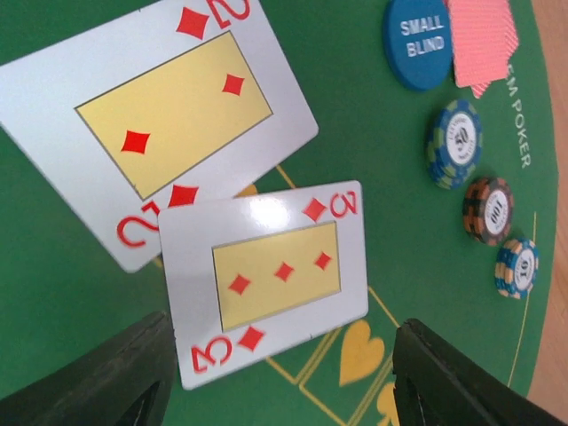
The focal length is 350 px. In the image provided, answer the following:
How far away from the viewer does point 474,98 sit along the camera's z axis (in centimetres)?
19.9

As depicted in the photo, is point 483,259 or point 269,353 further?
point 483,259

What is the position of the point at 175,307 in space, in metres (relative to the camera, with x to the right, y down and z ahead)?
(-0.036, 0.031, 0.115)

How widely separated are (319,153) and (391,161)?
0.143 ft

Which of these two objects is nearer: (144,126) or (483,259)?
(144,126)

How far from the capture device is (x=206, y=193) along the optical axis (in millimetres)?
117

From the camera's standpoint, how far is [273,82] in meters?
0.128

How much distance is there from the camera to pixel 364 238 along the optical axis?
160 millimetres

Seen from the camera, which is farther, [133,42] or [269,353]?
[269,353]

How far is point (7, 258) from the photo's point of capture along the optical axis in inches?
3.53

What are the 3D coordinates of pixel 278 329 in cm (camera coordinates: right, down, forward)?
(-0.2, 4.7, 13.8)

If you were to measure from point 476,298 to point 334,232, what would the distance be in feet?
0.428

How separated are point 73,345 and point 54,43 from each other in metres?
0.084

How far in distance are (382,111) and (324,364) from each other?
0.385 feet

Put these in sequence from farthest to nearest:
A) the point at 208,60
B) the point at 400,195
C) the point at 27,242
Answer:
the point at 400,195 > the point at 208,60 > the point at 27,242

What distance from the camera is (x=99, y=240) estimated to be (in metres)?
0.101

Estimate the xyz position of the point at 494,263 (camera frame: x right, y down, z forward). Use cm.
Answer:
(13.9, 3.4, 22.8)

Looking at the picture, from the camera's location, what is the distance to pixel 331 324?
0.502 ft

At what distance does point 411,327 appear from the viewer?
0.264 ft

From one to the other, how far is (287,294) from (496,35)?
197 millimetres

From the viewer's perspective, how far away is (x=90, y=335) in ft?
0.333

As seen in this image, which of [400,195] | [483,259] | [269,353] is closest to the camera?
[269,353]

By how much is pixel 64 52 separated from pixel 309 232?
0.327ft
